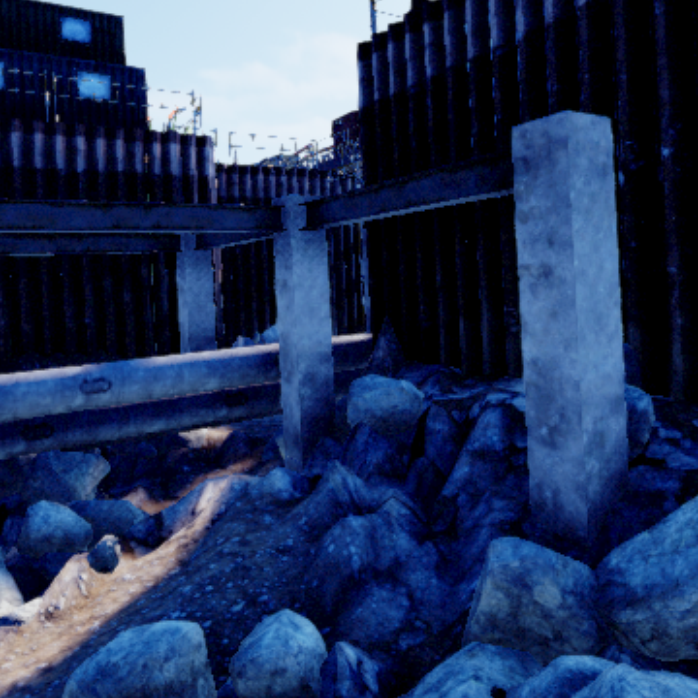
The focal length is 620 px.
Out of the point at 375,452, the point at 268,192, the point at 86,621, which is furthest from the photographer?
the point at 268,192

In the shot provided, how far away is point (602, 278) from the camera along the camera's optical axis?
17.1 ft

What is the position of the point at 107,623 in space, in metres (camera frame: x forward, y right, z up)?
(6.60, -2.37, -2.65)

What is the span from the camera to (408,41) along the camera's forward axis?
32.9 ft

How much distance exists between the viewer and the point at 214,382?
10823 millimetres

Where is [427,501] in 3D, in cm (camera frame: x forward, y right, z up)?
(764, 95, -176)

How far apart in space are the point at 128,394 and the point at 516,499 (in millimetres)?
6463

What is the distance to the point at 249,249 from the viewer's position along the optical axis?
23.3 meters

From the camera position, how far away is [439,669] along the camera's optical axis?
177 inches

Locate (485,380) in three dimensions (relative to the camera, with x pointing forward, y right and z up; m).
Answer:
(9.46, 2.09, -0.43)

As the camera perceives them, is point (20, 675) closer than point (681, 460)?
No

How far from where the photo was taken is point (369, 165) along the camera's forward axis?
11477 millimetres

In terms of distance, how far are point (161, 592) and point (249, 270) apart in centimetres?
1764

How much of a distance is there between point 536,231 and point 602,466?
207 centimetres

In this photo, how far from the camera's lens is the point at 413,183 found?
7.01 meters

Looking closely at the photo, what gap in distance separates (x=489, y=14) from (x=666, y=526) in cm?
741

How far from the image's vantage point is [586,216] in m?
5.05

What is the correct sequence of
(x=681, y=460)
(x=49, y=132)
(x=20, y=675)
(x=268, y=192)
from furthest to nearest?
(x=268, y=192) > (x=49, y=132) > (x=20, y=675) > (x=681, y=460)

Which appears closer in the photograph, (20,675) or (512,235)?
(20,675)

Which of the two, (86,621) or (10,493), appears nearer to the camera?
(86,621)

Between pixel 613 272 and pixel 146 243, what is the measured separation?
34.1ft

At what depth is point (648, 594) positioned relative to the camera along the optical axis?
412 centimetres

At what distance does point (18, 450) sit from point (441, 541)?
274 inches
